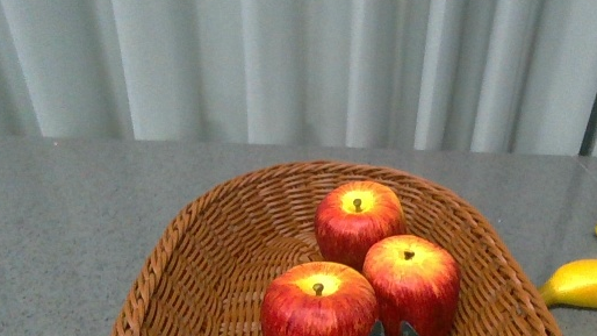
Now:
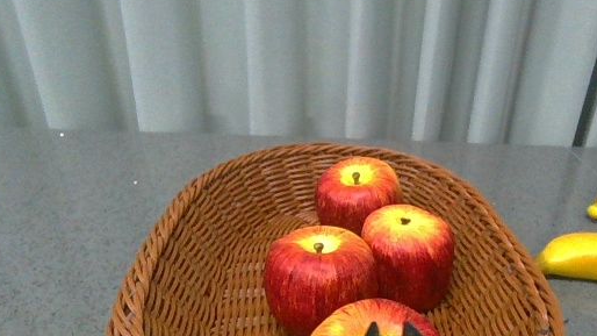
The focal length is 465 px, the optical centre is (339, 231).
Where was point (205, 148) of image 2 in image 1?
[202, 158]
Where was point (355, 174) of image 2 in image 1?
[357, 201]
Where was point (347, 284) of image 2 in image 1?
[348, 331]
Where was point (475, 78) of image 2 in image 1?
[480, 85]
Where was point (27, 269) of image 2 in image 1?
[16, 297]
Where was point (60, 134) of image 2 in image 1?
[54, 143]
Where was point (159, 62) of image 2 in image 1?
[155, 69]
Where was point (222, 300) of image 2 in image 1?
[218, 335]
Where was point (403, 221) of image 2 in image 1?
[407, 255]
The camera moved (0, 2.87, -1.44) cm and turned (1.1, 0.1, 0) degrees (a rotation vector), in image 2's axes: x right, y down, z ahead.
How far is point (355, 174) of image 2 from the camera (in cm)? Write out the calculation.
In image 1: (357, 201)
Lens distortion: small
Without the rotation = (357, 201) rotated by (-1.1, -0.1, 0) degrees = (356, 210)
Parallax in y = 210 - 174 = 36 px
Pixels from centre = 210 - 231 = -21 px
Depth = (focal length * move down - pixels from centre * move ahead) / parallax = (465 * 2.87 - (-21) * (-1.44)) / 36 = (1334.55 - 30.24) / 36 = 1304.31 / 36 = 36.2 cm
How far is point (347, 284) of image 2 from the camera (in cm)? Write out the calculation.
In image 1: (348, 331)
Lens distortion: small
Without the rotation = (348, 331) rotated by (-1.1, -0.1, 0) degrees = (347, 340)
Parallax in y = 340 - 284 = 56 px
Pixels from centre = 340 - 231 = 109 px
Depth = (focal length * move down - pixels from centre * move ahead) / parallax = (465 * 2.87 - 109 * (-1.44)) / 56 = (1334.55 - (-156.96)) / 56 = 1491.51 / 56 = 26.6 cm
